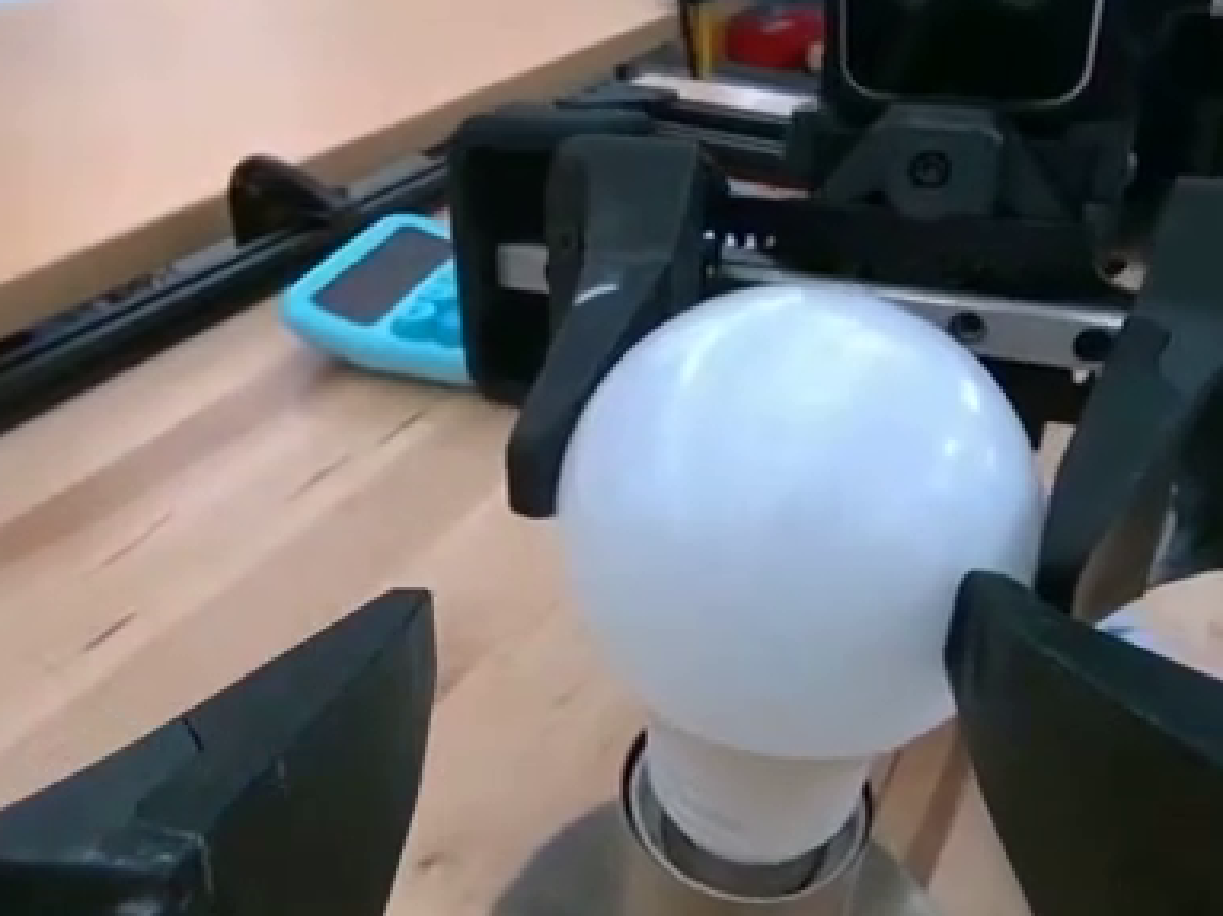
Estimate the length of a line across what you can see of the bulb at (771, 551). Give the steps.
Actual size: about 5.7 cm
Endpoints: (639, 692), (963, 349)
Size in pixels = sqrt((963 - 639)^2 + (692 - 349)^2) = 472 px
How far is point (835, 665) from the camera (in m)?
0.11
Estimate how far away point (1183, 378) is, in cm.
13.0
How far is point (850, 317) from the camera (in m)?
0.13
